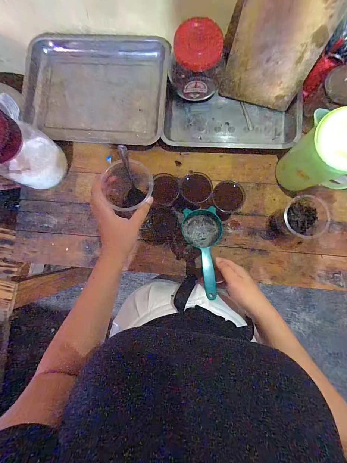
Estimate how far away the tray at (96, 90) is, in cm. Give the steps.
Edges: (22, 87), (166, 87)
Physical span ≈ 38.6 cm
Span in pixels = 166 - 22 = 144 px
Focal length ≈ 220 px
Distance from the camera = focal length · physical span / span in pixels = 220 · 38.6 / 144 = 59.0 cm
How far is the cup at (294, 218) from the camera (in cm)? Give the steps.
Edges: (266, 222), (330, 222)
Physical span ≈ 14.5 cm
Span in pixels = 330 - 266 = 64 px
Distance from the camera = focal length · physical span / span in pixels = 220 · 14.5 / 64 = 49.8 cm
